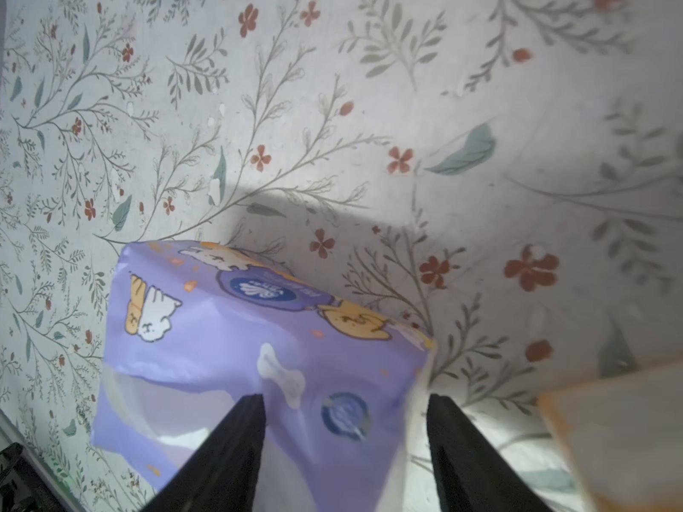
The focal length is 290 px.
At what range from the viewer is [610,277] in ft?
0.33

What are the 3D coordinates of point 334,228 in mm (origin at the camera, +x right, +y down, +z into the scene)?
(-3, -13, 148)

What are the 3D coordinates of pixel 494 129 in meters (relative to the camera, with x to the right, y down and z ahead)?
(0.063, -0.048, 0.116)

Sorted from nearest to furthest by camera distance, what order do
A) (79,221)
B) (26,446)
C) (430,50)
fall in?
(430,50) → (79,221) → (26,446)

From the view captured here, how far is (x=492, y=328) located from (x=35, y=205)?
0.44 meters

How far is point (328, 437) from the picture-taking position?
8.3 centimetres

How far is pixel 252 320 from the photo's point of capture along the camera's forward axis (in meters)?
0.10

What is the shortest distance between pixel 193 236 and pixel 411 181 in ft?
0.49

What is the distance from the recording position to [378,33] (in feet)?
0.45

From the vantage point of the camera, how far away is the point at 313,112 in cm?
15.3

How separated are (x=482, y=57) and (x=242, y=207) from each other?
14.2cm

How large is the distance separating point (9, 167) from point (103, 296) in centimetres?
24.0

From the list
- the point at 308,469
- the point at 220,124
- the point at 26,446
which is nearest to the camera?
the point at 308,469

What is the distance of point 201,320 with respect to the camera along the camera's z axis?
107 millimetres

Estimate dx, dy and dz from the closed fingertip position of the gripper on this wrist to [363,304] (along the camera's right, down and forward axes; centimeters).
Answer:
(0.9, -2.7, 4.6)

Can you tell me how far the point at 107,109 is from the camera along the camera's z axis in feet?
0.80

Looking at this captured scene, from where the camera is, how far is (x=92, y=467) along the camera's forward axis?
25.8 centimetres

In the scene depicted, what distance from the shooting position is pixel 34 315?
308mm

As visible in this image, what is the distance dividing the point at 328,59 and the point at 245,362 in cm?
14.2

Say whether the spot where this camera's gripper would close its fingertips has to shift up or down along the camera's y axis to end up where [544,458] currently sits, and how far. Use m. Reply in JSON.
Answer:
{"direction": "down", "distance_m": 0.023}

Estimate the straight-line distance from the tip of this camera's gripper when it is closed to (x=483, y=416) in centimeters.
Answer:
6.3

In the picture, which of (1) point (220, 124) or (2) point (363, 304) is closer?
(2) point (363, 304)

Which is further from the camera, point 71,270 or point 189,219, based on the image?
point 71,270

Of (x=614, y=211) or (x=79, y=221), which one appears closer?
(x=614, y=211)

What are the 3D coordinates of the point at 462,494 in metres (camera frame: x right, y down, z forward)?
(0.031, 0.057, 0.074)

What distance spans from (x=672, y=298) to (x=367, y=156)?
0.400 feet

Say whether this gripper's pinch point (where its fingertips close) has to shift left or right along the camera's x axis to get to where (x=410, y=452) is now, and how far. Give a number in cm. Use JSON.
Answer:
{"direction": "right", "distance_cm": 3.0}
